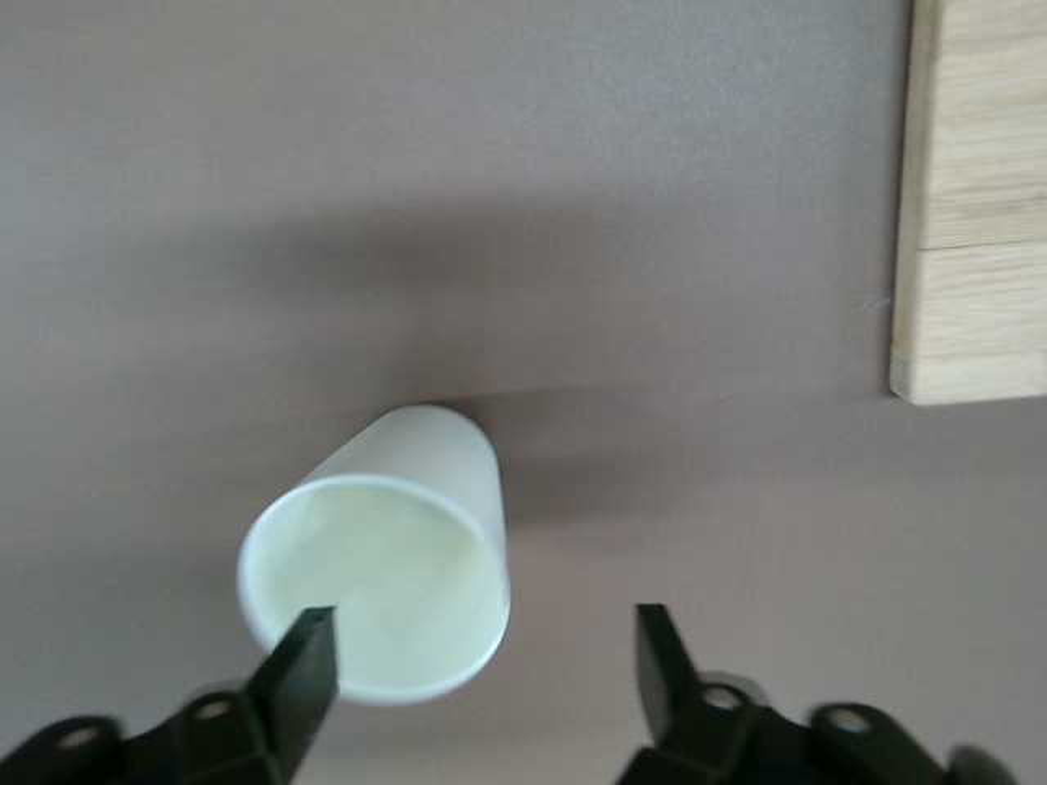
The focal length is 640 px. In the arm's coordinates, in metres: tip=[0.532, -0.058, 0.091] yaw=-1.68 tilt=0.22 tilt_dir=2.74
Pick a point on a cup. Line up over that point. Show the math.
Cup: pixel (398, 568)
Going straight down, the gripper lands at: (494, 576)
Gap right in the image ≈ -0.036 m
Gap up in the image ≈ -0.013 m
Image right, in the arm's axes = (cos(yaw), sin(yaw)) = (cos(-1.68), sin(-1.68)) = (-0.109, -0.994)
Image up, in the arm's axes = (-sin(yaw), cos(yaw)) = (0.994, -0.109)
Move = gap right · image right + gap up · image up = -0.036 · (-0.109, -0.994) + (-0.013) · (0.994, -0.109) = (-0.009, 0.037) m
Goal = tip + move = (0.532, -0.058) + (-0.009, 0.037) = (0.523, -0.021) m
Length of the move = √((-0.009)² + 0.037²) = 0.038 m
Lined up already (within 0.02 m)? 0.038 ≥ 0.02, so no
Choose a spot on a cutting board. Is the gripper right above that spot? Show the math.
Cutting board: pixel (969, 342)
Going straight down, the gripper lands at: (494, 576)
Gap right in the image ≈ 0.157 m
Gap up in the image ≈ 0.056 m
Image right, in the arm's axes = (cos(yaw), sin(yaw)) = (cos(-1.68), sin(-1.68)) = (-0.109, -0.994)
Image up, in the arm's axes = (-sin(yaw), cos(yaw)) = (0.994, -0.109)
Move = gap right · image right + gap up · image up = 0.157 · (-0.109, -0.994) + 0.056 · (0.994, -0.109) = (0.039, -0.162) m
Goal = tip + move = (0.532, -0.058) + (0.039, -0.162) = (0.571, -0.220) m
Length of the move = √(0.039² + (-0.162)²) = 0.167 m
Lined up (within 0.02 m)? 0.167 ≥ 0.02, so no
